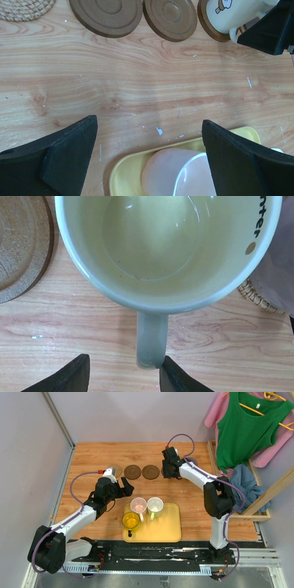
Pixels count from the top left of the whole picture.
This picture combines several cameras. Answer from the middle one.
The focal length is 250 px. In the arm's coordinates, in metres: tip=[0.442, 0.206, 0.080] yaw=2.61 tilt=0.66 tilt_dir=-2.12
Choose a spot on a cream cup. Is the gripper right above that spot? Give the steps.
Cream cup: at (169, 232)
Going straight down, the gripper lands at: (125, 336)
Gap right in the picture ≈ 0.032 m
Gap up in the picture ≈ 0.079 m
Picture right, in the arm's axes = (cos(yaw), sin(yaw)) = (cos(2.61), sin(2.61)) = (-0.862, 0.507)
Picture up, in the arm's axes = (-sin(yaw), cos(yaw)) = (-0.507, -0.862)
Move = gap right × picture right + gap up × picture up = 0.032 × (-0.862, 0.507) + 0.079 × (-0.507, -0.862) = (-0.068, -0.052) m
Target = tip + move = (0.442, 0.206) + (-0.068, -0.052) = (0.374, 0.154) m
Distance to move = √((-0.068)² + (-0.052)²) = 0.086 m
Lined up (within 0.02 m)? 0.086 ≥ 0.02, so no
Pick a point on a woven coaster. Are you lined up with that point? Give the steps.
Woven coaster: at (257, 299)
Going straight down, the gripper lands at: (125, 336)
Gap right in the picture ≈ 0.104 m
Gap up in the picture ≈ 0.031 m
Picture right, in the arm's axes = (cos(yaw), sin(yaw)) = (cos(2.61), sin(2.61)) = (-0.862, 0.507)
Picture up, in the arm's axes = (-sin(yaw), cos(yaw)) = (-0.507, -0.862)
Move = gap right × picture right + gap up × picture up = 0.104 × (-0.862, 0.507) + 0.031 × (-0.507, -0.862) = (-0.105, 0.026) m
Target = tip + move = (0.442, 0.206) + (-0.105, 0.026) = (0.337, 0.232) m
Distance to move = √((-0.105)² + 0.026²) = 0.108 m
Lined up (within 0.02 m)? 0.108 ≥ 0.02, so no
